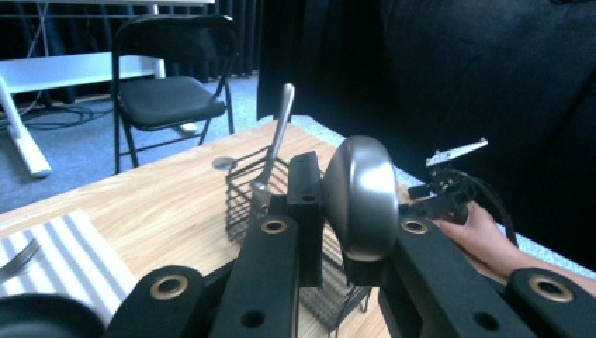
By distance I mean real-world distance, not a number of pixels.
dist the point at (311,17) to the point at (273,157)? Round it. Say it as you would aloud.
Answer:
one hundred thirty-seven centimetres
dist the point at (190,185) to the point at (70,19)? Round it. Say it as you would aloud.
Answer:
one hundred eighty-nine centimetres
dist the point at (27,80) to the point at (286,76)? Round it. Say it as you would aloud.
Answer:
one hundred thirty-six centimetres
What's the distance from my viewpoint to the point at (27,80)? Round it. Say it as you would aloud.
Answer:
one hundred fifty-eight centimetres
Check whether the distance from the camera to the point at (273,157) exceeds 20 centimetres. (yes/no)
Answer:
yes
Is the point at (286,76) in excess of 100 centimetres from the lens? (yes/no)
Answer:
yes
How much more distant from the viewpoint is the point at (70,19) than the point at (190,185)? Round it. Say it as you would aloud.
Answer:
one hundred twenty-two centimetres
